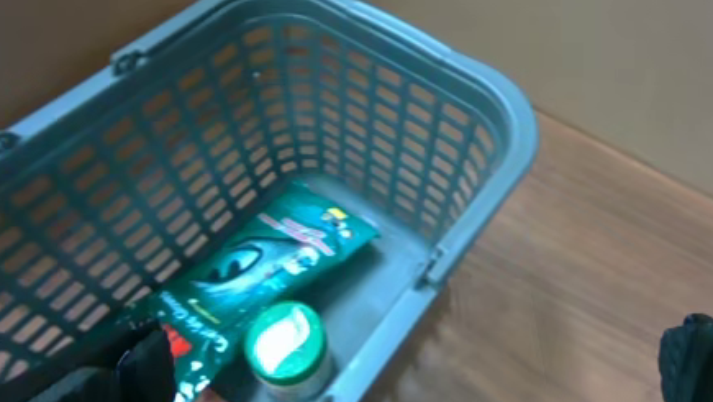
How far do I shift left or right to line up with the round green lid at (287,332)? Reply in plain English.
The side-to-side move that centers the gripper on the round green lid at (287,332) is 0.113 meters to the left.

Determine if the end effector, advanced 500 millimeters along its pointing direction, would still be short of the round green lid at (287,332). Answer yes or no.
No

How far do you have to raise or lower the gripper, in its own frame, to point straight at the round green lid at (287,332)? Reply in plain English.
The up/down move of the end effector in its own frame that lines it up with the round green lid at (287,332) is 0.249 meters down.

